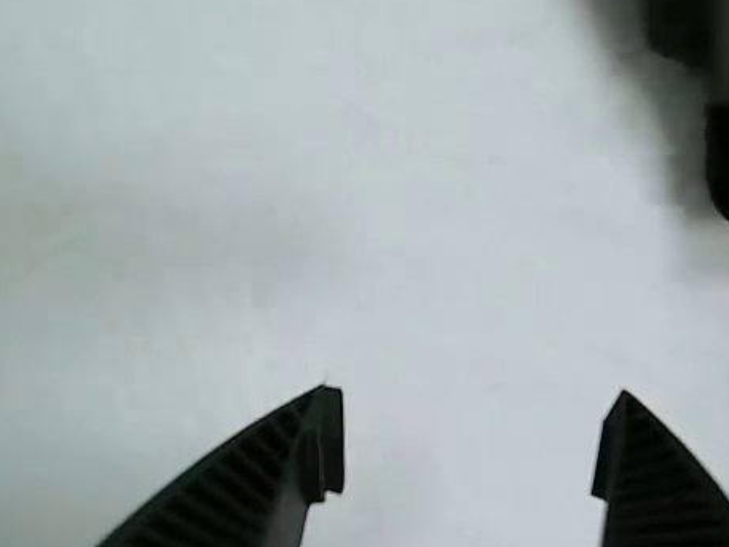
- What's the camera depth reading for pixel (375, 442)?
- 8.4 in
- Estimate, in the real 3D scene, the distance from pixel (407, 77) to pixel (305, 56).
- 1.0 in
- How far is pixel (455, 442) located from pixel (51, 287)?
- 4.9 in
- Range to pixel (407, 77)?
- 7.4 in
